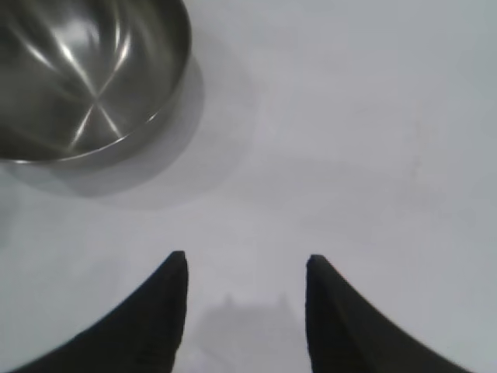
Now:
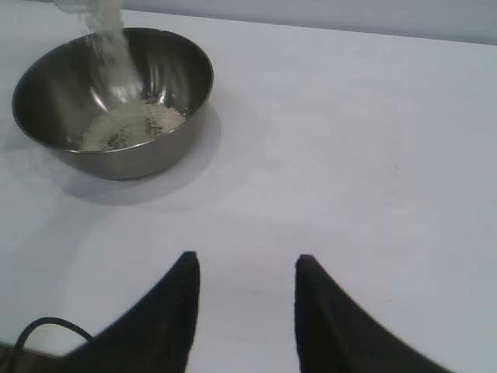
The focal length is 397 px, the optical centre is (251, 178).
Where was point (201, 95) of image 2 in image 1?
[175, 55]
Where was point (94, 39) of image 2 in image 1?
out of view
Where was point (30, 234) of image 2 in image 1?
out of view
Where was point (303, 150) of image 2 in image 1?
[302, 128]
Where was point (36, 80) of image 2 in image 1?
out of view
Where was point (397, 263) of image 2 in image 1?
[398, 288]
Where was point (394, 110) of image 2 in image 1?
[420, 71]
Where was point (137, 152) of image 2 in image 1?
[92, 157]
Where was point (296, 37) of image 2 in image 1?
out of view
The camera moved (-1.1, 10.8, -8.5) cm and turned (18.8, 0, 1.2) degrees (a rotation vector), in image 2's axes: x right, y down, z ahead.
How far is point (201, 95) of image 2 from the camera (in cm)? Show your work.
Same point in image 1: (175, 55)
Lens distortion: small
With the camera's turn undone = (175, 55) rotated by (-18.8, 0, -1.2) degrees = (177, 191)
Shift in y = 191 − 95 = 96 px
Pixels from centre = 191 − 178 = 13 px
Depth = (focal length × move down − pixels from centre × move ahead) / shift = (397 × 10.8 − 13 × (-8.5)) / 96 = (4287.6 − (-110.5)) / 96 = 4398.1 / 96 = 45.8 cm
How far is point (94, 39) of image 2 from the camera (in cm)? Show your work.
Same point in image 1: out of view, so can't triangulate
Depth by eye ≈ 48.5 cm
